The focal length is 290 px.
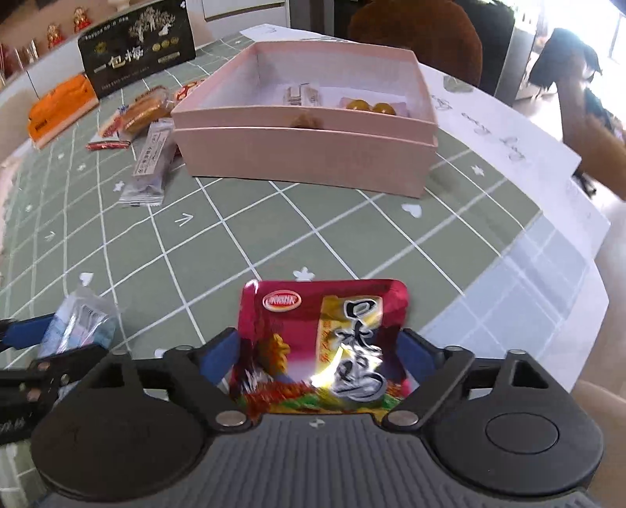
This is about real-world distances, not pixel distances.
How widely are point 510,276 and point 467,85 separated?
305 mm

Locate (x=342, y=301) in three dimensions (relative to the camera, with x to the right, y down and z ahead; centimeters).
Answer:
(1.2, 1.7, 13.1)

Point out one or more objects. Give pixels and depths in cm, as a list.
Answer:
- open pink cardboard box (309, 129): 18.3 cm

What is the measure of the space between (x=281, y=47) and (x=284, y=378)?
361 mm

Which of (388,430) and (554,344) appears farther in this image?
(554,344)

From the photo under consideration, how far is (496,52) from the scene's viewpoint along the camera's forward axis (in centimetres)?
120.2

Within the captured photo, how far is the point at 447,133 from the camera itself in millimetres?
276

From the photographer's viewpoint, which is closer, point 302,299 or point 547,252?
point 302,299

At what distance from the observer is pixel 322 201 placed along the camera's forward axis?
0.713 ft

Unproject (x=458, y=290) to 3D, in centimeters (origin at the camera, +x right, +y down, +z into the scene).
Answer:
(9.4, 1.8, 17.6)

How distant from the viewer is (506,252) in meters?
0.191

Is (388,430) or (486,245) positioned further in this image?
(486,245)

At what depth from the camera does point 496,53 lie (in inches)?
47.55

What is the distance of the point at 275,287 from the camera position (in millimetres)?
139

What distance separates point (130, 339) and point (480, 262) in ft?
0.811

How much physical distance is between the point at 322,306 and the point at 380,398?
0.050 m

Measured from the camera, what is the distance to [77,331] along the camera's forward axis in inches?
5.26

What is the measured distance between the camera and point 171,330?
0.163 metres
